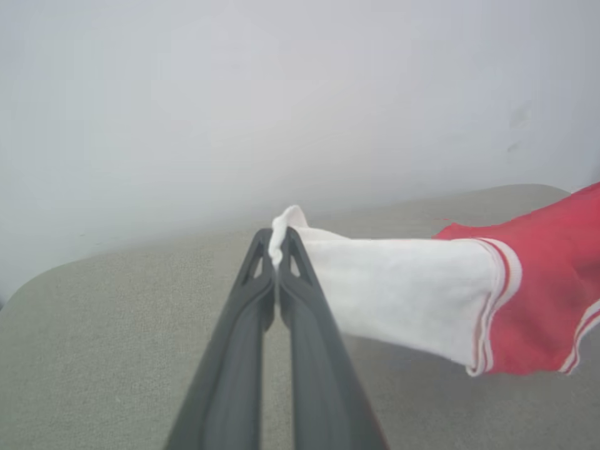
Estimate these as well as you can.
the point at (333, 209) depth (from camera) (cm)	77.8
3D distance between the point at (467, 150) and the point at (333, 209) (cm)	38.8
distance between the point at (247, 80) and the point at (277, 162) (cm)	18.1
